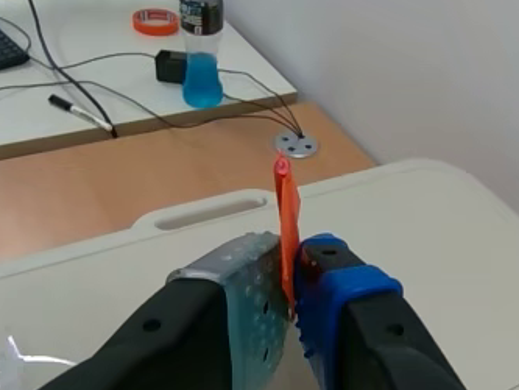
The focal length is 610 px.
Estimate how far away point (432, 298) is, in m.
0.51
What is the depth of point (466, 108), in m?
0.80
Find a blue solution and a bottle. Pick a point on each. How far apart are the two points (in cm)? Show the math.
Blue solution: pixel (201, 88), depth ~ 102.5 cm
Bottle: pixel (201, 5), depth ~ 92.0 cm
Gap across the image ~ 10.2 cm
Depth gap = 102.5 - 92.0 = 10.5 cm
Distance = sqrt(gap across the image**2 + depth gap**2) = sqrt(10.2**2 + 10.5**2) = 14.6 cm
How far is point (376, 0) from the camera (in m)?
0.89
